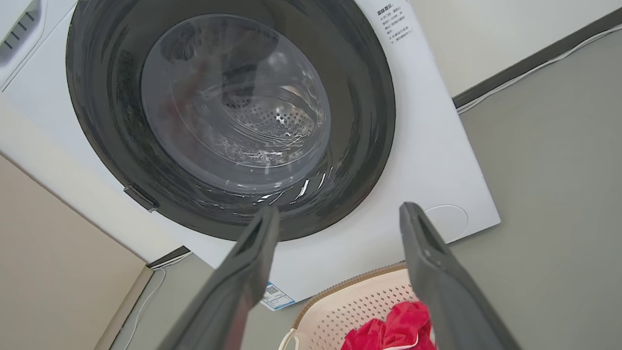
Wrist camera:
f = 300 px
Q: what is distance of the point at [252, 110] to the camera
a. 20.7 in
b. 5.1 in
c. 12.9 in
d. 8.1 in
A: a
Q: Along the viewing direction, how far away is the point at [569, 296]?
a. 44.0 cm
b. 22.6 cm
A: a
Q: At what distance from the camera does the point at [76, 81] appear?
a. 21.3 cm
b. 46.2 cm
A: b
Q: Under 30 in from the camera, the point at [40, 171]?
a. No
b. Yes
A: a
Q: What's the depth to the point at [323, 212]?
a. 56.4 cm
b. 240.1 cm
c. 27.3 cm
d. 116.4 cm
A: a
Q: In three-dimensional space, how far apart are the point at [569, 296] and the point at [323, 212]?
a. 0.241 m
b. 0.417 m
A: b
